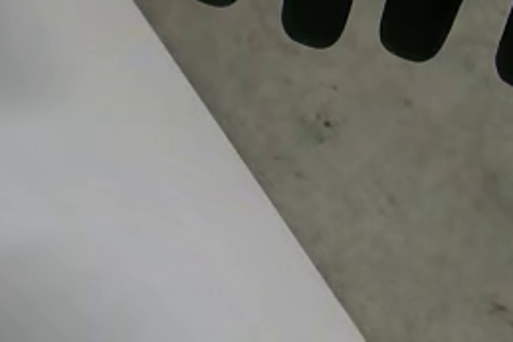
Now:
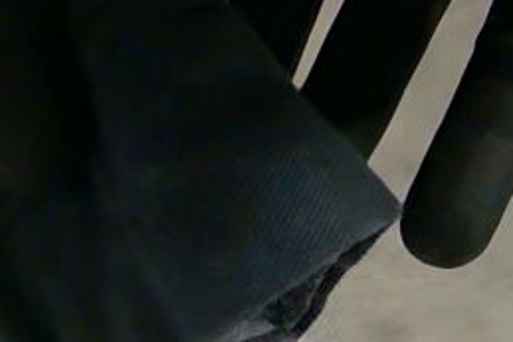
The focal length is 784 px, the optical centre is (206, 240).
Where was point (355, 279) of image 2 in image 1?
[279, 83]
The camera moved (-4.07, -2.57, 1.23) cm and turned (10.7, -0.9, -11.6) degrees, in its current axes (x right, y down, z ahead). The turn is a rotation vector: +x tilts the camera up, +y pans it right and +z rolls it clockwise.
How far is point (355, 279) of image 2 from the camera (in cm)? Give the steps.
Same point in image 1: (279, 83)
Lens distortion: small
Without the rotation = (279, 83) rotated by (-10.7, 0.9, 11.6) degrees = (305, 249)
Disparity in x = 305 − 355 = -50 px
Pixels from centre = 305 − 206 = 99 px
Depth = (focal length × move right − pixels from centre × move ahead) ÷ disparity = (784 × (-4.07) − 99 × 1.23) ÷ (-50) = (-3190.88 − 121.77) ÷ (-50) = -3312.65 ÷ (-50) = 66.3 cm
